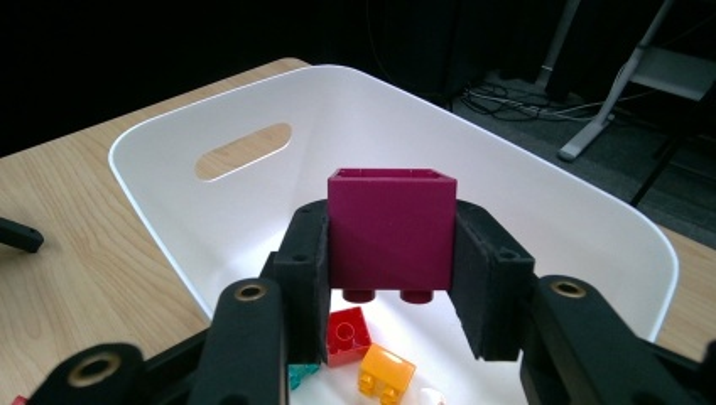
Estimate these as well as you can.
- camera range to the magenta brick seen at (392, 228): 9 centimeters
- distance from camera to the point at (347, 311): 27 centimeters
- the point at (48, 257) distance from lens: 32 centimeters
